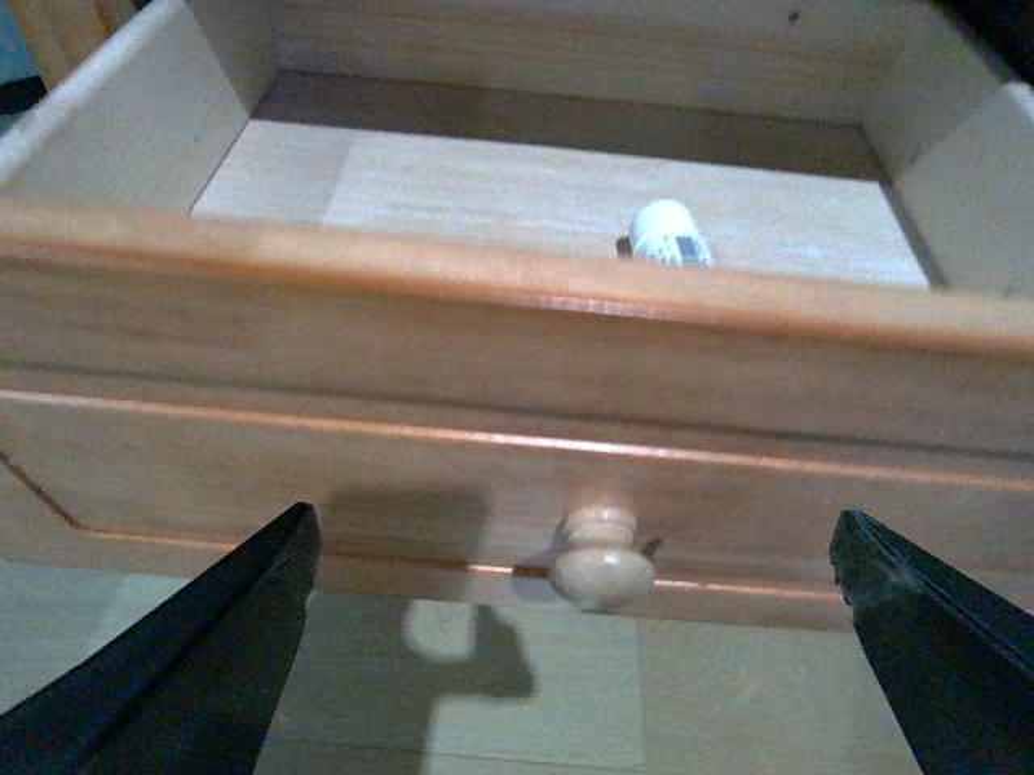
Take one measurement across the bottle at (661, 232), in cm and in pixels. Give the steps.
Physical span ≈ 2.9 cm
Opposite edges: (629, 232), (700, 232)
Span in the image = 700 − 629 = 71 px
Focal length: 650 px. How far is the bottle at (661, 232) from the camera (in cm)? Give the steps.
Distance = focal length × physical span ÷ span in the image = 650 × 2.9 ÷ 71 = 26.5 cm
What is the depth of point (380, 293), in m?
0.105
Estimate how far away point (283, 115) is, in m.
0.327
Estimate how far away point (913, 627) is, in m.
0.083
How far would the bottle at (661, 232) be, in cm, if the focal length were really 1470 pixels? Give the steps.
Distance = focal length × physical span ÷ span in the image = 1470 × 2.9 ÷ 71 = 60.0 cm
